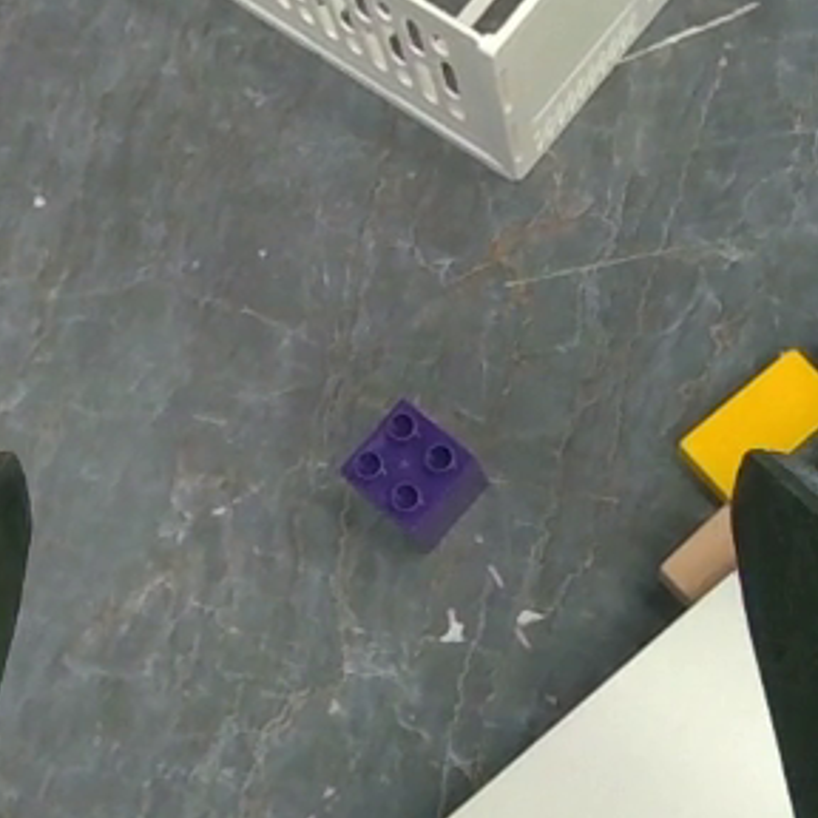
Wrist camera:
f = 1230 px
If I exchange the positions of the yellow brick at (x=788, y=401) and the small purple brick at (x=413, y=470), which way does the small purple brick at (x=413, y=470) travel in this photo, left or right?
right
Shove the small purple brick at (x=413, y=470) away from the yellow brick at (x=788, y=401): does it go right or left in this picture?
left
